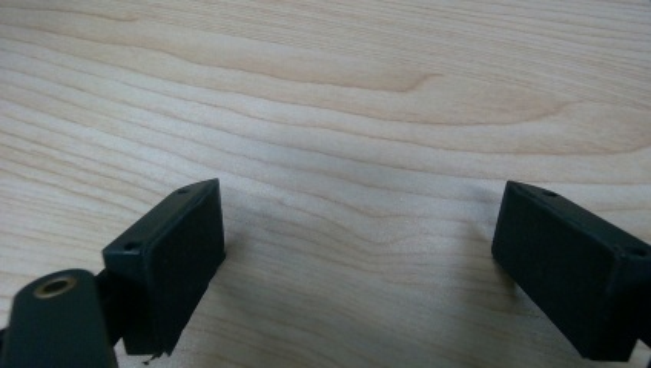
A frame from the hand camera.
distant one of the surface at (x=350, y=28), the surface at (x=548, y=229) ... the surface at (x=350, y=28)
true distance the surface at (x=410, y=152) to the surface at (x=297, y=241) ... 0.050 m
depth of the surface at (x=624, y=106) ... 0.125 m
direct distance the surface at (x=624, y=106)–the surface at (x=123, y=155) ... 0.185 m
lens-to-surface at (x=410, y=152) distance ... 0.116 m
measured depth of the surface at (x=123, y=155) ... 0.117 m
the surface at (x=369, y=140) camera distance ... 0.119 m
